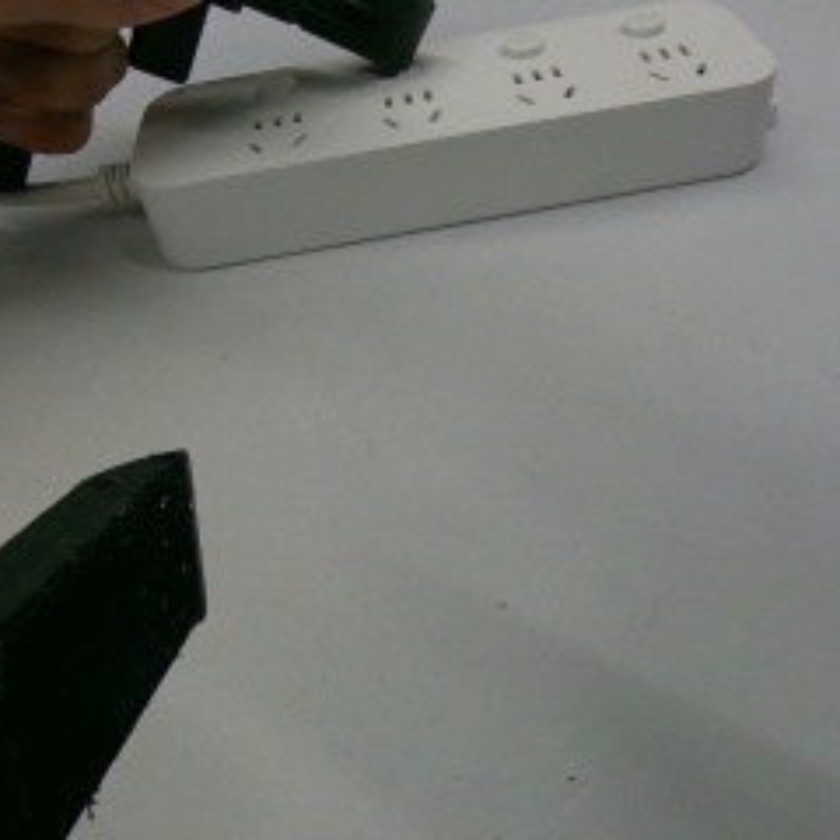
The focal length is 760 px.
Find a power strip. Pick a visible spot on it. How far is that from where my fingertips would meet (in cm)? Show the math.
Where the fingertips would meet: pixel (524, 463), depth ≈ 11.2 cm
Power strip: pixel (596, 106), depth ≈ 22.5 cm
Forward = object depth − fingertip depth = 22.5 − 11.2 = 11.3 cm
Right of the fingertips ≈ 3.0 cm
Down from the fingertips ≈ -9.9 cm
Total distance = √(forward² + right² + down²) = √(11.3² + 3.0² + (-9.9)²) = 15.3 cm
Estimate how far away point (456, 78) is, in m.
0.245
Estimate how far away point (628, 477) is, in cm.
17.5
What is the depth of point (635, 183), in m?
0.244
